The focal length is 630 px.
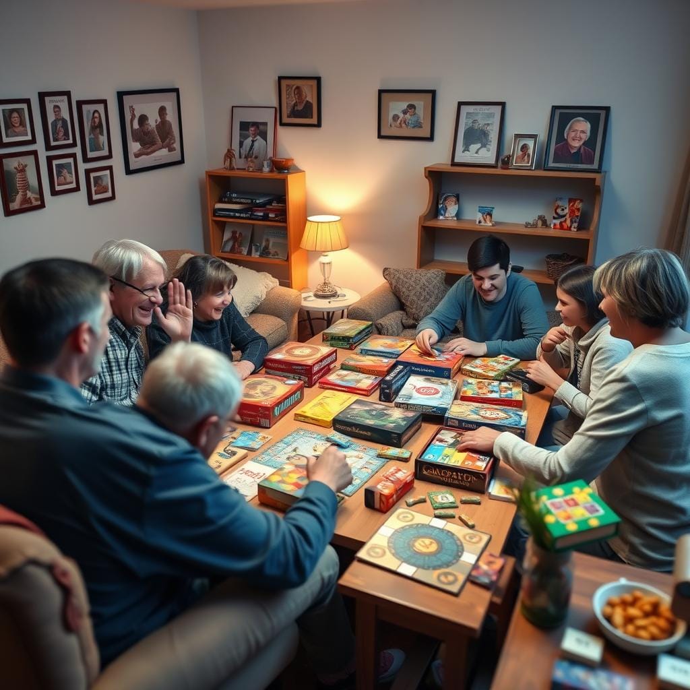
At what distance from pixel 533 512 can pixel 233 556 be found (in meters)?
0.59

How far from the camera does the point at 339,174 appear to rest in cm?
477

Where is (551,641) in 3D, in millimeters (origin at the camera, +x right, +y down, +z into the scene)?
(404, 579, 1231)

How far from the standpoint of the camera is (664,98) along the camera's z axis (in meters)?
3.78

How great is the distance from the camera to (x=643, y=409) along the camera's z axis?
1.62m

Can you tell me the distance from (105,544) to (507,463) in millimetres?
1135

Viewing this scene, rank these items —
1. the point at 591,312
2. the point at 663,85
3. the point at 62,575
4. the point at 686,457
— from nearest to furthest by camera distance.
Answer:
the point at 62,575, the point at 686,457, the point at 591,312, the point at 663,85

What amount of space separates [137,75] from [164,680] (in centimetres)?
411

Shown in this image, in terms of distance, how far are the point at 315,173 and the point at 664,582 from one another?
159 inches

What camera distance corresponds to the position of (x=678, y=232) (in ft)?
12.3

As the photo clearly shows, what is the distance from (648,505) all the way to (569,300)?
0.85m

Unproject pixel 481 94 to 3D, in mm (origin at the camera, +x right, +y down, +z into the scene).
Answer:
(904, -1659, 4176)

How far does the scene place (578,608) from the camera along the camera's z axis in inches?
50.9

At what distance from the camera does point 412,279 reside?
4.27 metres

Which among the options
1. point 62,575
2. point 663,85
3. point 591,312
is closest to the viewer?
point 62,575

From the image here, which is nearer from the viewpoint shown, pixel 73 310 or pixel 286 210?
pixel 73 310

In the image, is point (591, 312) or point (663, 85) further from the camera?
point (663, 85)

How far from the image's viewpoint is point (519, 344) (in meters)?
2.81

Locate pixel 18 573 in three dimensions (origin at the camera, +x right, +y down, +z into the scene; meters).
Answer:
(-0.53, 0.37, 1.02)

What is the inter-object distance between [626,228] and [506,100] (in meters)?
1.14

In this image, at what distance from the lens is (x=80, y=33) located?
382cm

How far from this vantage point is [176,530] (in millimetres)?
1201

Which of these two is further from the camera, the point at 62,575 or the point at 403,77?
the point at 403,77
